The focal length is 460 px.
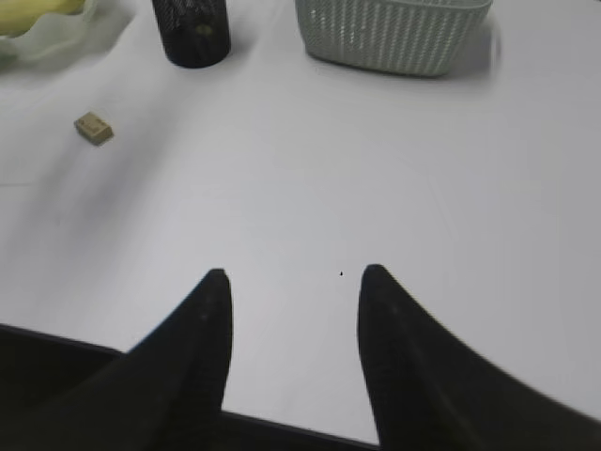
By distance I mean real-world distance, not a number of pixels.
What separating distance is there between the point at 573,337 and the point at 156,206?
1.089 ft

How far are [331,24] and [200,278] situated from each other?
0.278 m

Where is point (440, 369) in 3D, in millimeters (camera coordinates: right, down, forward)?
(22, 26, 75)

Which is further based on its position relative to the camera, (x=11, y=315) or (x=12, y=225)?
(x=12, y=225)

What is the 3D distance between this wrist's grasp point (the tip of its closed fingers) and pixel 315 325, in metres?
0.216

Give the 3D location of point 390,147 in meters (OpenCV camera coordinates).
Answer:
(0.082, -0.056, 0.428)

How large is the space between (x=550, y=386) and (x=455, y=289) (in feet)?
0.277

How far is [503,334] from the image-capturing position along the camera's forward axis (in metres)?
0.325

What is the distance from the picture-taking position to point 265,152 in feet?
1.395

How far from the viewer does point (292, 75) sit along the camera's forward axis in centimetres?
48.8

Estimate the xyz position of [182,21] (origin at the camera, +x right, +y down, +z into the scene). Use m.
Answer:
(-0.117, -0.184, 0.454)

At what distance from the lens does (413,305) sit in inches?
3.84

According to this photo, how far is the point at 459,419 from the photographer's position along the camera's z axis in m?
0.061

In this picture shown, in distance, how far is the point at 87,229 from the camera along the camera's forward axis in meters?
0.376

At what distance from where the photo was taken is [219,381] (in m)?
0.102

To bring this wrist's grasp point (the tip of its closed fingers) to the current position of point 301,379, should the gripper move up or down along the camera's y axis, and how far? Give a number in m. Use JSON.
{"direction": "down", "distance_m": 0.088}

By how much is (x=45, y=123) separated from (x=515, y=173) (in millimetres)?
437

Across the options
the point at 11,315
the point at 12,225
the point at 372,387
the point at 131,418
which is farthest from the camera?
the point at 12,225

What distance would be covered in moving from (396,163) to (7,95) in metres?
0.389

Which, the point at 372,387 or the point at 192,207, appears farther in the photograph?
the point at 192,207

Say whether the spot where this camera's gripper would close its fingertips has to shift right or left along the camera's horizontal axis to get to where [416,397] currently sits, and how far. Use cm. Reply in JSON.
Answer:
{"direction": "right", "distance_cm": 2.0}

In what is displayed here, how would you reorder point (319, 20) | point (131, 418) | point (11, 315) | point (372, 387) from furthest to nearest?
1. point (319, 20)
2. point (11, 315)
3. point (372, 387)
4. point (131, 418)

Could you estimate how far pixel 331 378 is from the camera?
1.012 ft

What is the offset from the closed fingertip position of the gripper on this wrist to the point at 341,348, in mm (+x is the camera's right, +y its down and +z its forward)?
(28, 71, 199)

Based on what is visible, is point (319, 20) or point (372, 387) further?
point (319, 20)

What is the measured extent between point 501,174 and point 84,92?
410mm

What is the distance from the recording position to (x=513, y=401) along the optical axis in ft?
0.216
